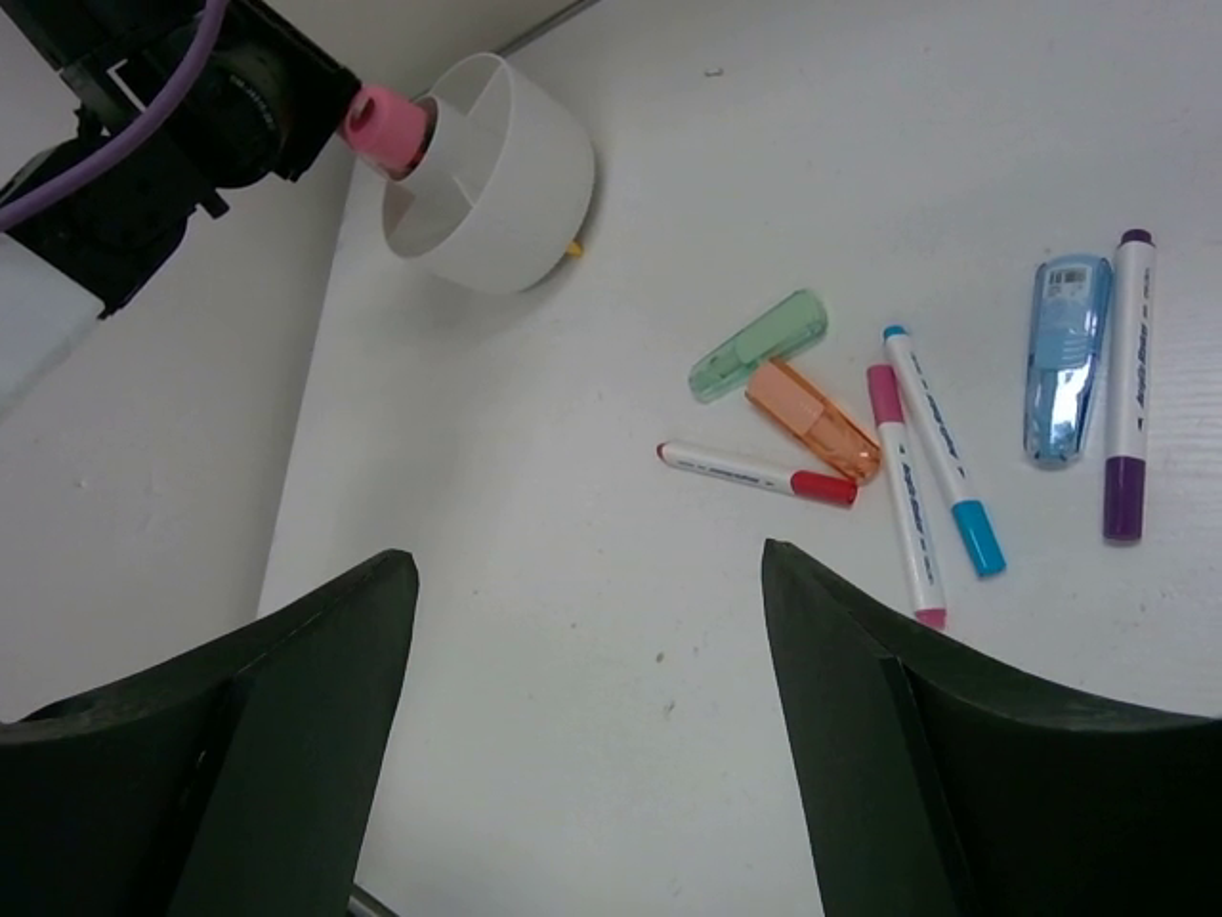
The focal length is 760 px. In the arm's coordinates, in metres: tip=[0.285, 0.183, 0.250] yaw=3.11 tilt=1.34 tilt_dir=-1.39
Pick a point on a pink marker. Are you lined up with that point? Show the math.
Pink marker: pixel (923, 574)
Going straight down, the gripper lands at: (983, 663)
Error right in the picture ≈ -0.016 m
Error up in the picture ≈ 0.039 m
Picture right, in the arm's axes = (cos(yaw), sin(yaw)) = (cos(3.11), sin(3.11)) = (-1.000, 0.032)
Picture up, in the arm's axes = (-sin(yaw), cos(yaw)) = (-0.032, -1.000)
Move = error right * picture right + error up * picture up = -0.016 * (-1.000, 0.032) + 0.039 * (-0.032, -1.000) = (0.015, -0.040) m
Goal = tip + move = (0.285, 0.183) + (0.015, -0.040) = (0.300, 0.143) m
Length of the move = sqrt(0.015^2 + (-0.040)^2) = 0.043 m
Lined up (within 0.02 m)? 0.043 >= 0.02, so no
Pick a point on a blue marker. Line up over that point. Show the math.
Blue marker: pixel (969, 514)
Going straight down, the gripper lands at: (983, 663)
Error right in the picture ≈ 0.008 m
Error up in the picture ≈ 0.059 m
Picture right, in the arm's axes = (cos(yaw), sin(yaw)) = (cos(3.11), sin(3.11)) = (-1.000, 0.032)
Picture up, in the arm's axes = (-sin(yaw), cos(yaw)) = (-0.032, -1.000)
Move = error right * picture right + error up * picture up = 0.008 * (-1.000, 0.032) + 0.059 * (-0.032, -1.000) = (-0.010, -0.059) m
Goal = tip + move = (0.285, 0.183) + (-0.010, -0.059) = (0.275, 0.124) m
Length of the move = sqrt((-0.010)^2 + (-0.059)^2) = 0.060 m
Lined up before moving (within 0.02 m)? 0.060 >= 0.02, so no
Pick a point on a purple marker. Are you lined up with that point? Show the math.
Purple marker: pixel (1131, 319)
Going straight down, the gripper lands at: (983, 663)
Error right in the picture ≈ 0.082 m
Error up in the picture ≈ 0.121 m
Picture right, in the arm's axes = (cos(yaw), sin(yaw)) = (cos(3.11), sin(3.11)) = (-1.000, 0.032)
Picture up, in the arm's axes = (-sin(yaw), cos(yaw)) = (-0.032, -1.000)
Move = error right * picture right + error up * picture up = 0.082 * (-1.000, 0.032) + 0.121 * (-0.032, -1.000) = (-0.086, -0.118) m
Goal = tip + move = (0.285, 0.183) + (-0.086, -0.118) = (0.199, 0.065) m
Length of the move = sqrt((-0.086)^2 + (-0.118)^2) = 0.146 m
Lined up (within 0.02 m)? 0.146 >= 0.02, so no
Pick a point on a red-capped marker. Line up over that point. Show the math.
Red-capped marker: pixel (684, 457)
Going straight down, the gripper lands at: (983, 663)
Error right in the picture ≈ -0.134 m
Error up in the picture ≈ 0.125 m
Picture right, in the arm's axes = (cos(yaw), sin(yaw)) = (cos(3.11), sin(3.11)) = (-1.000, 0.032)
Picture up, in the arm's axes = (-sin(yaw), cos(yaw)) = (-0.032, -1.000)
Move = error right * picture right + error up * picture up = -0.134 * (-1.000, 0.032) + 0.125 * (-0.032, -1.000) = (0.130, -0.129) m
Goal = tip + move = (0.285, 0.183) + (0.130, -0.129) = (0.415, 0.054) m
Length of the move = sqrt(0.130^2 + (-0.129)^2) = 0.183 m
Lined up before moving (within 0.02 m)? 0.183 >= 0.02, so no
